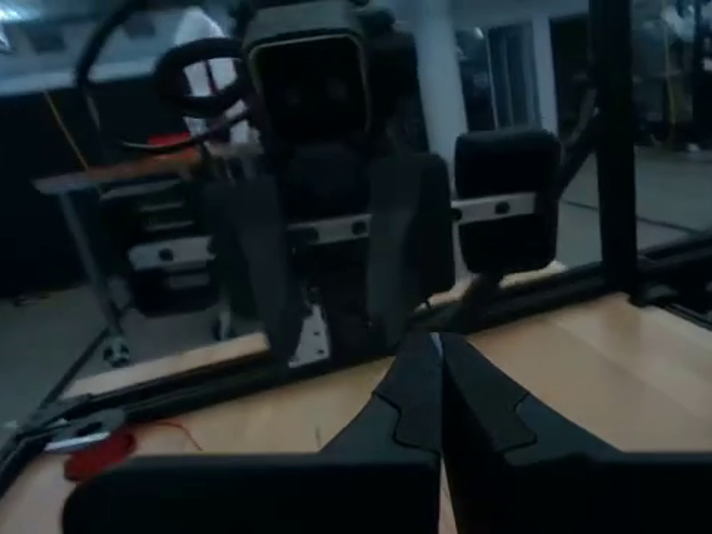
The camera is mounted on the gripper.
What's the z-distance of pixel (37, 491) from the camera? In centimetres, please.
47.3 cm
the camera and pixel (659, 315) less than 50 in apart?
yep
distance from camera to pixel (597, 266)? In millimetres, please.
638 mm
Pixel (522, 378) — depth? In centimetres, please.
46.7 cm
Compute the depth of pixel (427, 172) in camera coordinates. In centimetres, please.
17.7 cm
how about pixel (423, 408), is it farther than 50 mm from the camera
yep
